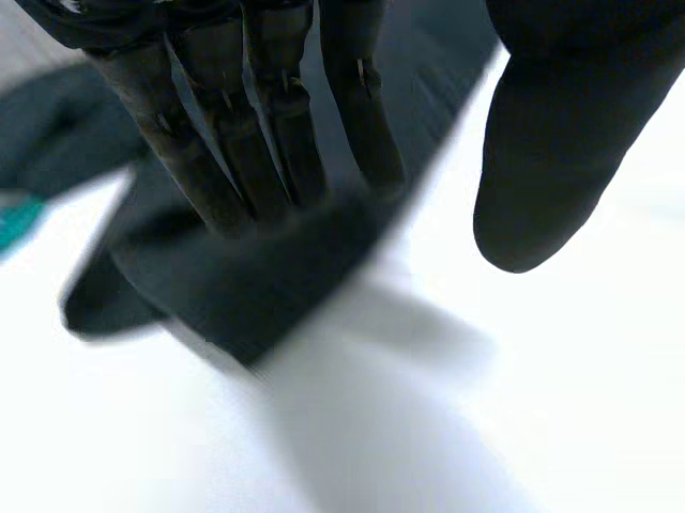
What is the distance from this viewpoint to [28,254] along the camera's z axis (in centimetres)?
31.2

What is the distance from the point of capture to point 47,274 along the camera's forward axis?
0.951 feet

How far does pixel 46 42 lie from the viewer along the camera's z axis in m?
0.581

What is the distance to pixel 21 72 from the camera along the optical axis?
0.572m

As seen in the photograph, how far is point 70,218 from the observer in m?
0.328
